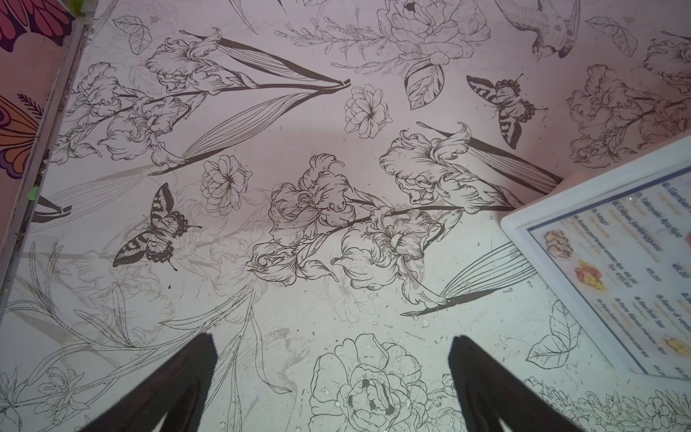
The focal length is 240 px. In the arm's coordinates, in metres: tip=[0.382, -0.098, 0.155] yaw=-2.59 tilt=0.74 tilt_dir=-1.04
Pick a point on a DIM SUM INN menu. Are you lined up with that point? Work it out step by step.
DIM SUM INN menu: at (617, 246)
Spot straight below the gripper: (332, 311)
Gap right in the picture ≈ 0.214 m
Gap up in the picture ≈ 0.048 m
Picture right, in the arm's axes = (cos(yaw), sin(yaw)) = (cos(-2.59), sin(-2.59)) = (-0.852, -0.524)
Picture up, in the arm's axes = (-sin(yaw), cos(yaw)) = (0.524, -0.852)
Move = gap right × picture right + gap up × picture up = 0.214 × (-0.852, -0.524) + 0.048 × (0.524, -0.852) = (-0.157, -0.153) m
New position = tip + move = (0.382, -0.098) + (-0.157, -0.153) = (0.225, -0.251) m
Distance to move = √((-0.157)² + (-0.153)²) = 0.219 m
Lined up (within 0.02 m)? 0.219 ≥ 0.02, so no
